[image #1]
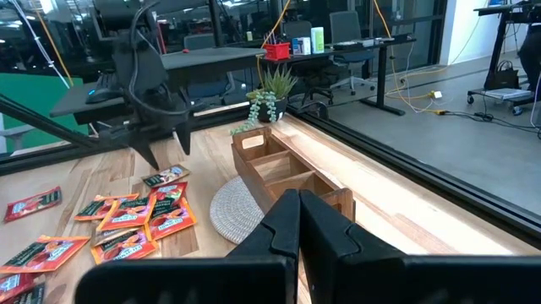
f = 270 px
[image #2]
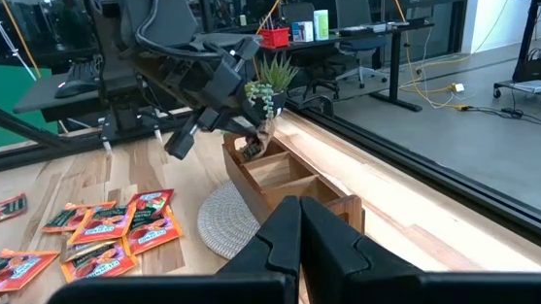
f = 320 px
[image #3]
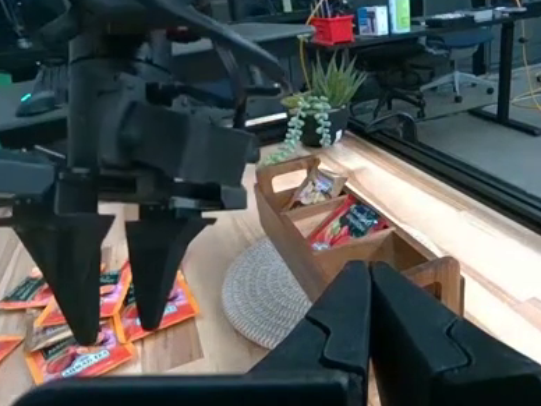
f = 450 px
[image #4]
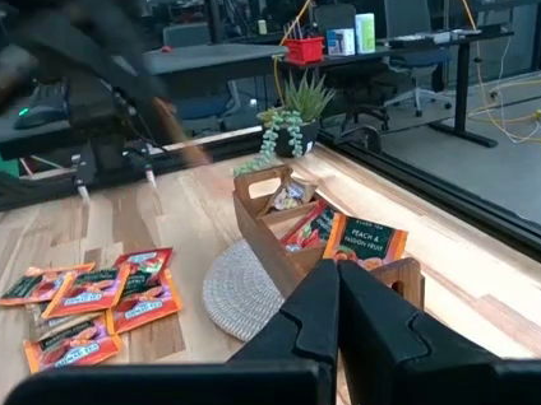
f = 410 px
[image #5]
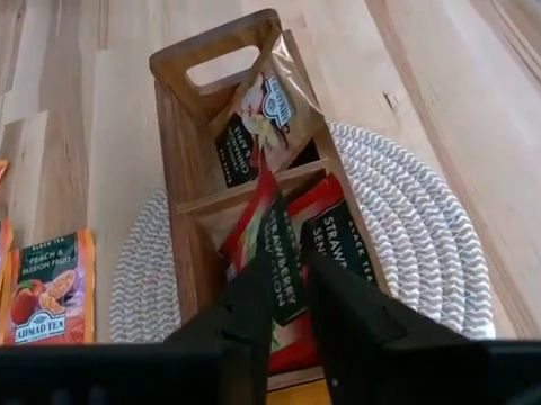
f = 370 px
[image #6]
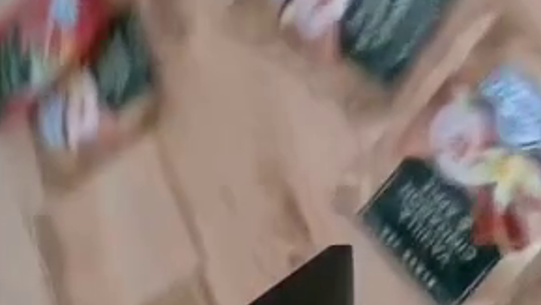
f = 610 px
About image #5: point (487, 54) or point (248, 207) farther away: Point (487, 54)
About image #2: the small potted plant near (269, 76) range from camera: 28.3 inches
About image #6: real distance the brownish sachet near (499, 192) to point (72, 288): 7.5 inches
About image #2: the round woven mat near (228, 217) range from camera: 15.4 inches
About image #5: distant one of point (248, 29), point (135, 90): Point (135, 90)
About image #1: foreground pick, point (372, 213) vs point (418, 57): Point (372, 213)
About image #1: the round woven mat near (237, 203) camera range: 15.8 inches
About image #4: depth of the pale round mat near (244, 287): 15.4 inches
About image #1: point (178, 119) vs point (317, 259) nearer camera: Point (317, 259)
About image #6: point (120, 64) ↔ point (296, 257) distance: 4.6 inches
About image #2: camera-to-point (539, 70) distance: 116.4 inches
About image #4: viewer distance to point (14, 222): 25.0 inches
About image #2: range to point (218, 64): 13.2 inches
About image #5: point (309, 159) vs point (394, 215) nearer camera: Point (309, 159)
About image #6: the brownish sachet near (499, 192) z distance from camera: 6.4 inches
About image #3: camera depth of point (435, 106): 145.7 inches
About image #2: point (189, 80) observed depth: 13.8 inches
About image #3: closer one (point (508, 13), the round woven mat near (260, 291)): The round woven mat near (260, 291)
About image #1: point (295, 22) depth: 109.8 inches
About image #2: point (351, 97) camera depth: 145.9 inches
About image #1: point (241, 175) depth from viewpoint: 17.4 inches
